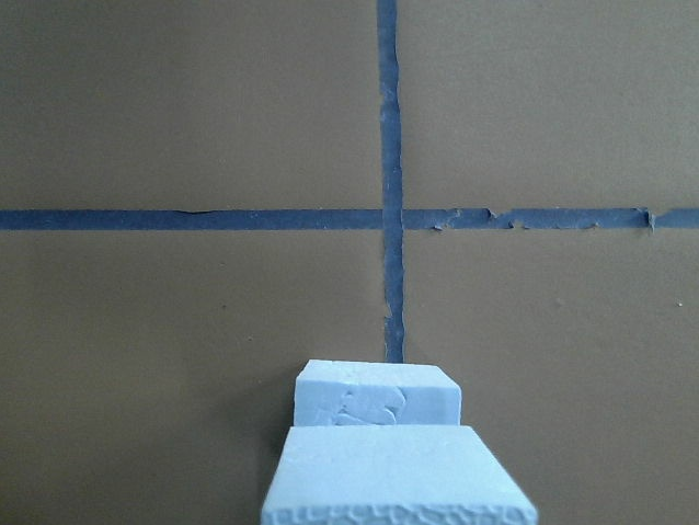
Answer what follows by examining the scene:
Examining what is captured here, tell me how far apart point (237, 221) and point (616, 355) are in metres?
0.20

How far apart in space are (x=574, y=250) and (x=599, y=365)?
5.7 cm

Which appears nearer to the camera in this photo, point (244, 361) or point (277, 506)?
point (277, 506)

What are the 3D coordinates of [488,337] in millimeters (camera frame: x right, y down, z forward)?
(67, 36, 246)

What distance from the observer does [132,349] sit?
244mm

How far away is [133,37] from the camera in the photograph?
254mm

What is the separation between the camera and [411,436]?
0.543 ft

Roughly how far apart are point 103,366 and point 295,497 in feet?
0.52

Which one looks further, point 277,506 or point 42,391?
point 42,391

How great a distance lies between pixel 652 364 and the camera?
24.6 cm

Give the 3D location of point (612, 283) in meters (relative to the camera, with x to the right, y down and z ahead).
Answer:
(0.129, 0.010, 0.249)

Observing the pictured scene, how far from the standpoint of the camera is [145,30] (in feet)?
0.83

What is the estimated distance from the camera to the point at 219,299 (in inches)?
9.69

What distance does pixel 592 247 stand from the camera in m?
0.25

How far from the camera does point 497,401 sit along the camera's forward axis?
0.24 metres

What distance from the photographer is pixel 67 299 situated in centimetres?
24.5

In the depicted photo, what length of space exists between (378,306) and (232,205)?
0.09m

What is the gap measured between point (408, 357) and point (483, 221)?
0.08 meters

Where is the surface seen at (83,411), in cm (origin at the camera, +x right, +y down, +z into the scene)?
(-12.7, 7.1, 24.2)

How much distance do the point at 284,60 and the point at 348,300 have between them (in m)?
0.12
